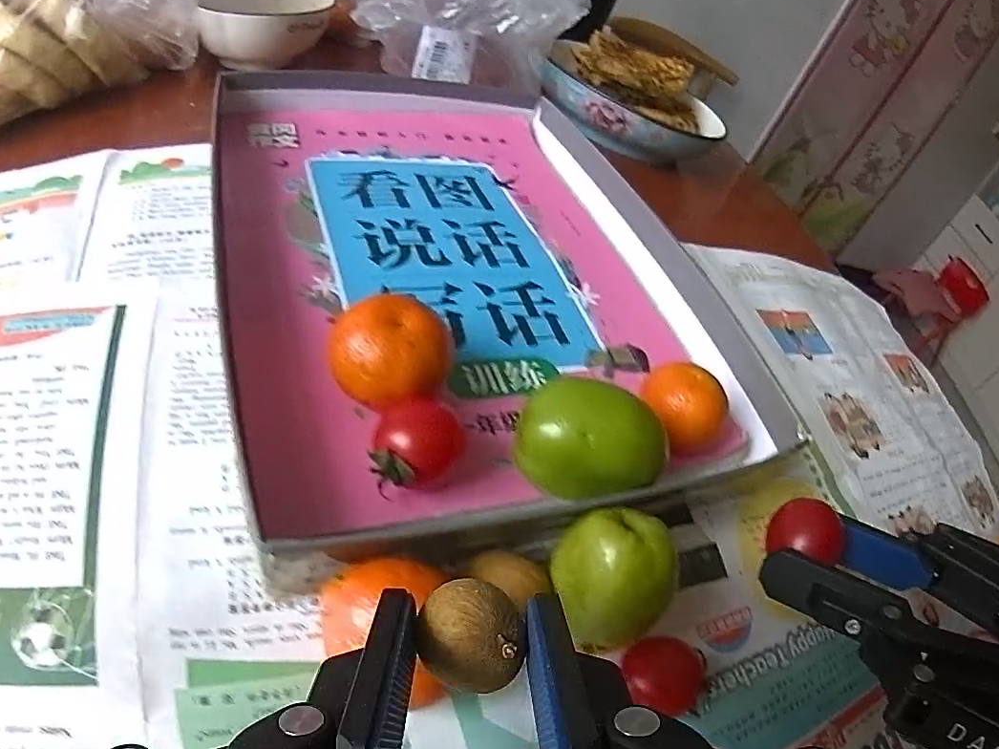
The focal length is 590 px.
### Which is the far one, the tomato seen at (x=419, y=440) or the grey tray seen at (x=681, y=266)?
The grey tray sits farther back.

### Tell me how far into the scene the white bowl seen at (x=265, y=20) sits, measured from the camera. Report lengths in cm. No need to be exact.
About 31 cm.

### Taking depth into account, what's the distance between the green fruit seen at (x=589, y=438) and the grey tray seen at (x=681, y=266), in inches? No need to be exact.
Roughly 6 in.

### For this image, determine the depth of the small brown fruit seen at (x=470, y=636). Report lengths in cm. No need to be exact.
About 11 cm from the camera.

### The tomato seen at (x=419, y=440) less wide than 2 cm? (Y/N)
N

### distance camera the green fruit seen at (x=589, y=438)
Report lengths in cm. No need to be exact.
Roughly 18 cm.

